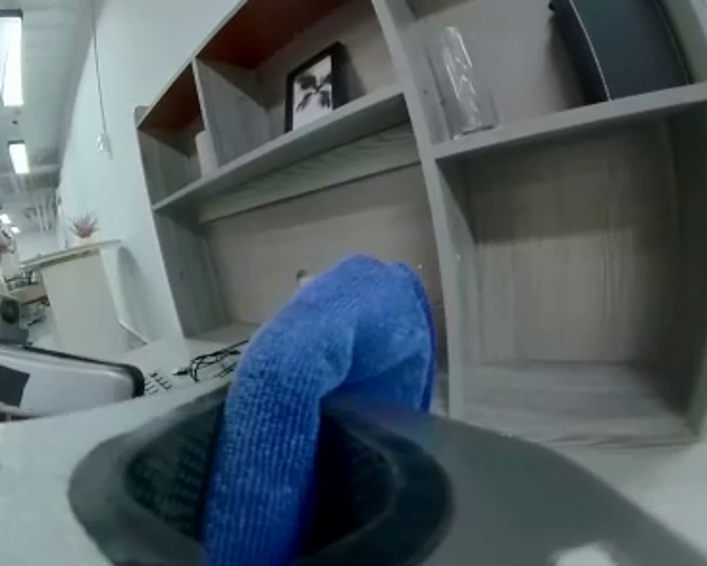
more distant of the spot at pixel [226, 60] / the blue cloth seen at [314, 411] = spot at pixel [226, 60]
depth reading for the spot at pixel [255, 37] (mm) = 343
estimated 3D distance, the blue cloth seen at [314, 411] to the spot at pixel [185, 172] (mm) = 756
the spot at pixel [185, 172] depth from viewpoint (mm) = 626
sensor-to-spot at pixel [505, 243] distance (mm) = 361
